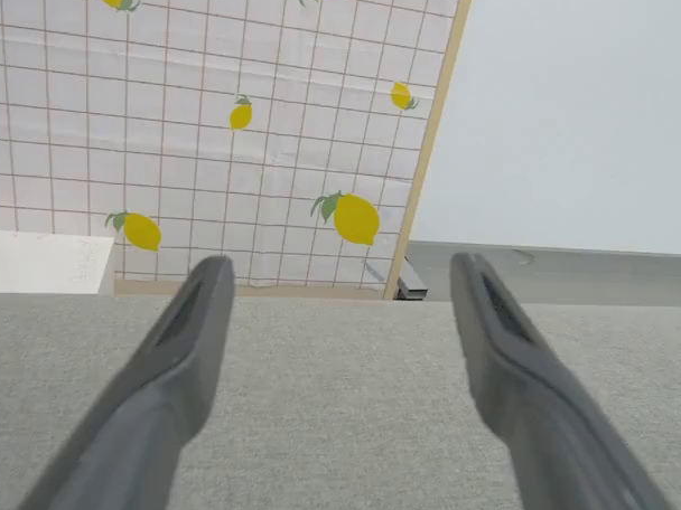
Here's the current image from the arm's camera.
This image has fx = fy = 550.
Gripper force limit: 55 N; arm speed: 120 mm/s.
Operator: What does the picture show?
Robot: A gripper's two open fingers in front of an empty stretch of grey surface, with a lemon-patterned grid backdrop behind.
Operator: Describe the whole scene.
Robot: Two blurry dark grey gripper fingers reach in from the lower left and right over a plain, speckled grey surface. Behind it stands a white panel with a brown grid and yellow lemons, edged by a tan strip. To the right is a plain pale area with a grey band below it.
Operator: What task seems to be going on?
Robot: No clear task is visible; the gripper is open and holding nothing.
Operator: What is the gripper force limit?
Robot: The gripper force limit is 55 N.
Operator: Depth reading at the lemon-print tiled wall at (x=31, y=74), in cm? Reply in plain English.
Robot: Its depth is about 69.4 centimetres.
